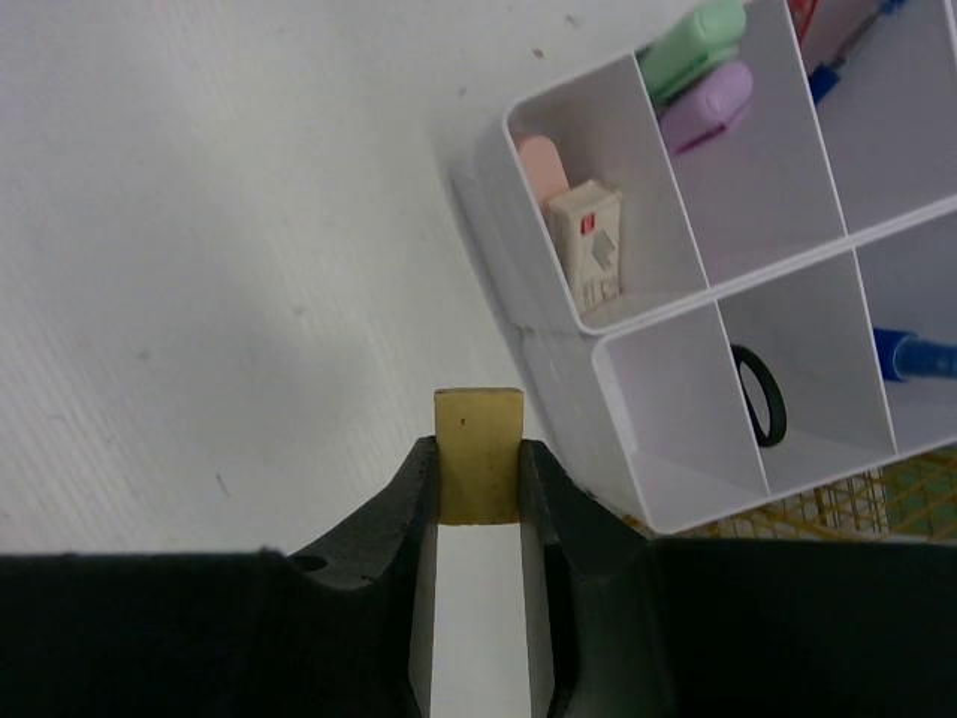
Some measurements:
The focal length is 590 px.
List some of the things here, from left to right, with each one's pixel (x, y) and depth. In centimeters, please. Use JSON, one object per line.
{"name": "pink eraser", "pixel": [540, 160], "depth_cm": 24.1}
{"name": "small white box", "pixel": [583, 222], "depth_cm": 24.0}
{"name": "green highlighter", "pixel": [708, 36], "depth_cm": 18.6}
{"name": "purple highlighter", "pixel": [714, 106], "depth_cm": 19.1}
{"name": "black ring", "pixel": [742, 355], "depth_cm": 25.6}
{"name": "white compartment organizer", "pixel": [784, 237], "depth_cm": 24.3}
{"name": "blue marker", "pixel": [824, 78], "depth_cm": 23.1}

